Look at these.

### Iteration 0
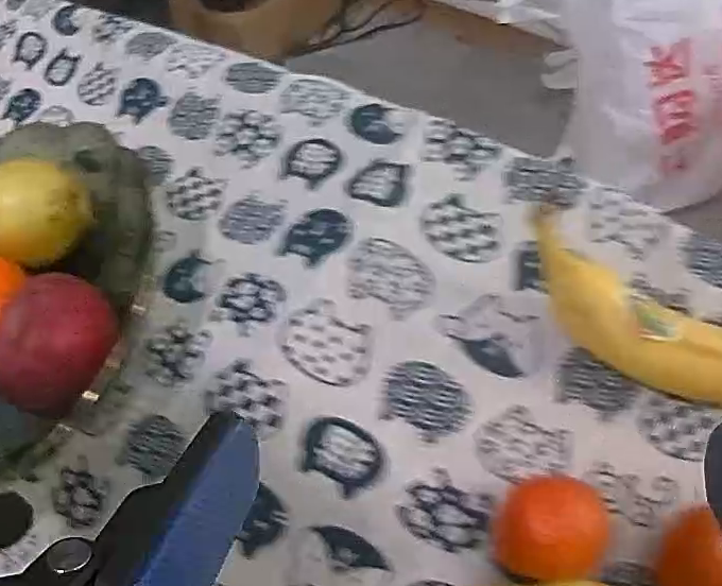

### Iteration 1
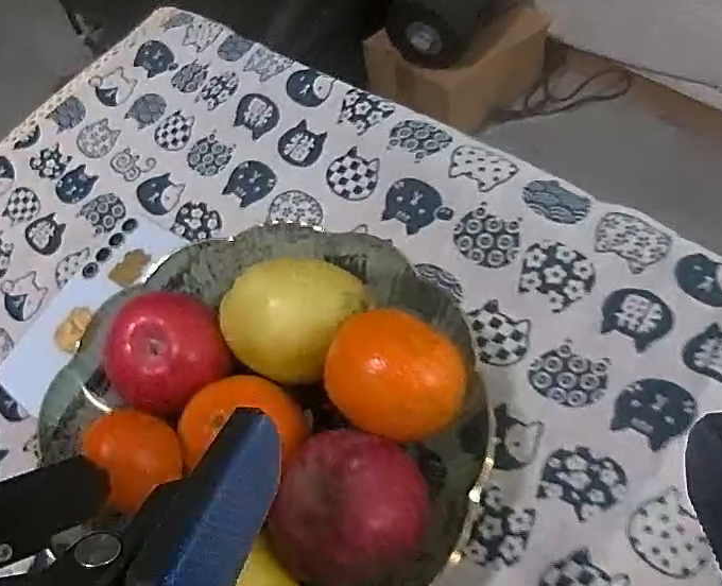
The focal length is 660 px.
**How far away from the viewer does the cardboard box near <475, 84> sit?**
About 87.1 cm.

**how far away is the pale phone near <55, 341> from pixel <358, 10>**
About 66.4 cm.

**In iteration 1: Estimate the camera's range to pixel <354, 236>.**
About 35.2 cm.

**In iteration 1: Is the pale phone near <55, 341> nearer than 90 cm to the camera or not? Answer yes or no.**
Yes.

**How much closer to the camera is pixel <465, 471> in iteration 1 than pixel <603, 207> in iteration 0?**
5.5 cm.

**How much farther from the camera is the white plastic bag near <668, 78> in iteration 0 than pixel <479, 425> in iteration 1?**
34.4 cm.

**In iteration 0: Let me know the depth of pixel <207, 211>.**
About 38.4 cm.

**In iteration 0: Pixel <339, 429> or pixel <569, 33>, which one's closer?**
Pixel <339, 429>.

